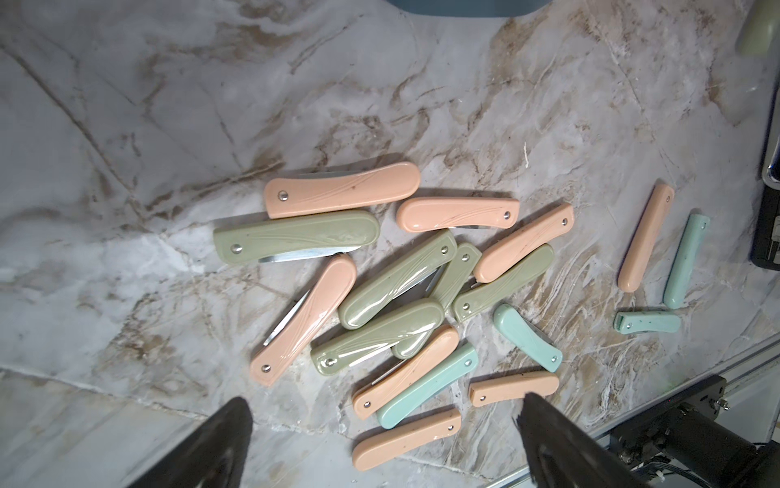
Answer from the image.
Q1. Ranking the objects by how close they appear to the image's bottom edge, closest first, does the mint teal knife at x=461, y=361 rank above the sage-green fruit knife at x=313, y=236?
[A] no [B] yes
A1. B

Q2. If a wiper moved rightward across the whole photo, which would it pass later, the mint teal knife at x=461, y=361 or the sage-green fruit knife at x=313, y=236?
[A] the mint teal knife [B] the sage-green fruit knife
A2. A

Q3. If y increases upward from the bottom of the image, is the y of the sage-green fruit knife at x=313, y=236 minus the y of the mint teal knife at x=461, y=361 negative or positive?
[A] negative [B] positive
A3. B

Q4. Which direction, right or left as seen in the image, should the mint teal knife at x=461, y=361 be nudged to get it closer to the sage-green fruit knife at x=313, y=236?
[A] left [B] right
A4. A

